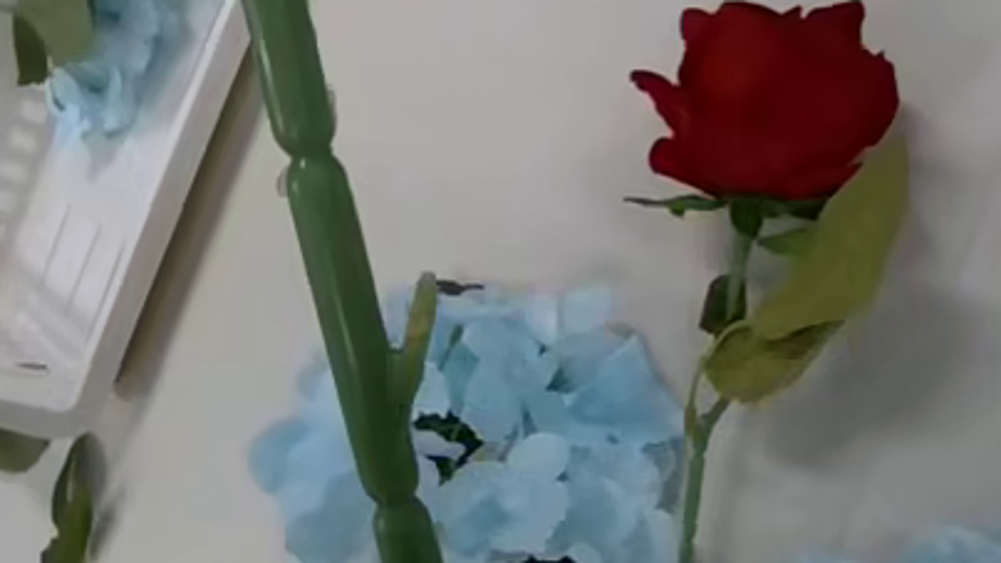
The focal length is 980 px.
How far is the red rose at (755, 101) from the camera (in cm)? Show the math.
Physical size ≈ 7.7 cm
Edge pixels: (655, 101), (898, 101)
Size in pixels = 898 - 655 = 243 px
Depth = focal length × physical size / size in pixels = 980 × 7.7 / 243 = 31.1 cm
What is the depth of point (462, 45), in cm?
50.3
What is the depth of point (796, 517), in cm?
33.6
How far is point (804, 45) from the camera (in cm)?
30.4
